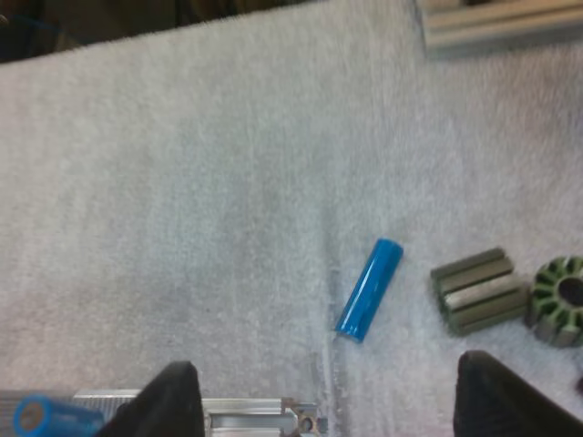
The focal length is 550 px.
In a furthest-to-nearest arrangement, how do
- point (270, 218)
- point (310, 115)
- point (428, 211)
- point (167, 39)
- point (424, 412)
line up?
point (167, 39) > point (310, 115) > point (270, 218) > point (428, 211) > point (424, 412)

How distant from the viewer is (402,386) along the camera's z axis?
31.8cm

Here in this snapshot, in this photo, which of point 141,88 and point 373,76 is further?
point 141,88

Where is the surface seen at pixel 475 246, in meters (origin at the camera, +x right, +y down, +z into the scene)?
(0.106, 0.011, 0.345)

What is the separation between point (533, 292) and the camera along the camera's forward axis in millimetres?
289

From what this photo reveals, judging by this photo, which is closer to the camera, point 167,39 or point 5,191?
point 5,191

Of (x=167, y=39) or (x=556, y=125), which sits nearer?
(x=556, y=125)

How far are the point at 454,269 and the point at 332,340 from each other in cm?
8.5

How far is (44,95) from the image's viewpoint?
0.498 metres

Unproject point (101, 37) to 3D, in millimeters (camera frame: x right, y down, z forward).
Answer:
(-555, -527, 1542)

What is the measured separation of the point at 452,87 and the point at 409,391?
216 mm

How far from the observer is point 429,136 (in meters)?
0.387

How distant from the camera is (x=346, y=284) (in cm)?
35.3

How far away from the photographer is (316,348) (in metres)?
0.338

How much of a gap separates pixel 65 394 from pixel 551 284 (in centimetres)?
30.3

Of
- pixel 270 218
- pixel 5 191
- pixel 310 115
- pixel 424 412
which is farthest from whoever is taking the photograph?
pixel 5 191

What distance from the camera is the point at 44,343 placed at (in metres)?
0.385

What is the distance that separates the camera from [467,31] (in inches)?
15.79

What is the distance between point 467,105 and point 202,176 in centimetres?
19.8

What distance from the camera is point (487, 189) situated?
359 millimetres

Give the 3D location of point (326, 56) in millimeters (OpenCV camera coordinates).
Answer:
(19, -136, 441)

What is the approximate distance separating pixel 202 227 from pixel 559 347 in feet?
0.789

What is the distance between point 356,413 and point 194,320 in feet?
0.399
